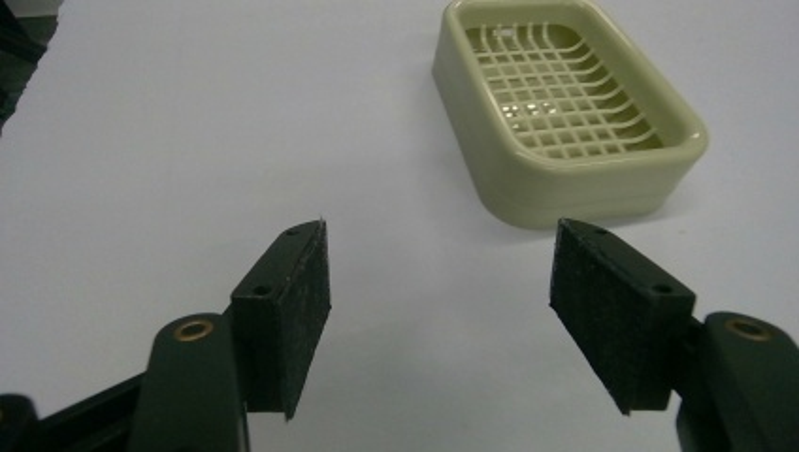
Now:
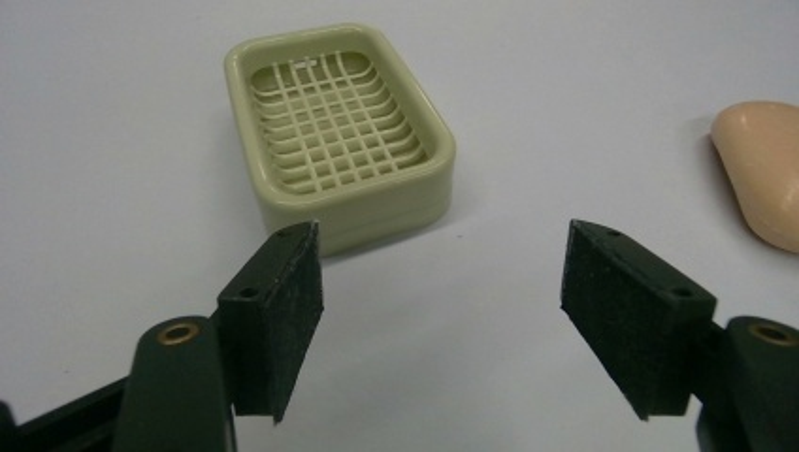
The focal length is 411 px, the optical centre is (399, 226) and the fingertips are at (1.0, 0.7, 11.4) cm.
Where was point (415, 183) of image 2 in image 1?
[653, 167]
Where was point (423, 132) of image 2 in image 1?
[658, 116]
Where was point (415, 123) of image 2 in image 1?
[646, 105]
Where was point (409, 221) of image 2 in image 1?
[633, 206]
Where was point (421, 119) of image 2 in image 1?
[657, 102]
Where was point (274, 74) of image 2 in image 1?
[479, 36]
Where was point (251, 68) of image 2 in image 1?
[465, 25]
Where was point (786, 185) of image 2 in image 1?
out of view
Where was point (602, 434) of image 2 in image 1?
out of view
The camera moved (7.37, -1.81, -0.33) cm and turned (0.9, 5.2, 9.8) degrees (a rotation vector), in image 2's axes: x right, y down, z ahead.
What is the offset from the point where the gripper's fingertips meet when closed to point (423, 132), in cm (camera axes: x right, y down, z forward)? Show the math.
In image 1: (658, 116)
Lens distortion: small
Without the rotation = (658, 116) rotated by (-0.9, -5.2, -9.8) degrees = (587, 91)
Parallax in x = 587 - 423 = 164 px
Pixels from centre = 587 - 399 = 188 px
Depth = (focal length * move right - pixels from centre * move ahead) / parallax = (411 * 7.37 - 188 * (-0.33)) / 164 = (3029.07 - (-62.04)) / 164 = 3091.11 / 164 = 18.8 cm
Right of the camera = (x - centre x) * depth / focal length = (423 - 399) * 18.8 / 411 = 1.1 cm
Down from the camera = (y - centre y) * depth / focal length = (132 - 226) * 18.8 / 411 = -4.3 cm
Offset = (right, down, depth) - fingertips = (1.1, -4.3, 18.8) - (1.0, 0.7, 11.4) = (0.1, -5.0, 7.4) cm
Between the fingers? no
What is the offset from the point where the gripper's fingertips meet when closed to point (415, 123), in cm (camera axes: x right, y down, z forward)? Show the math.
In image 1: (646, 105)
Lens distortion: small
Without the rotation = (646, 105) rotated by (-0.9, -5.2, -9.8) degrees = (575, 82)
Parallax in x = 575 - 415 = 160 px
Pixels from centre = 575 - 399 = 176 px
Depth = (focal length * move right - pixels from centre * move ahead) / parallax = (411 * 7.37 - 176 * (-0.33)) / 160 = (3029.07 - (-58.08)) / 160 = 3087.15 / 160 = 19.3 cm
Right of the camera = (x - centre x) * depth / focal length = (415 - 399) * 19.3 / 411 = 0.8 cm
Down from the camera = (y - centre y) * depth / focal length = (123 - 226) * 19.3 / 411 = -4.8 cm
Offset = (right, down, depth) - fingertips = (0.8, -4.8, 19.3) - (1.0, 0.7, 11.4) = (-0.2, -5.5, 7.9) cm
Between the fingers? no
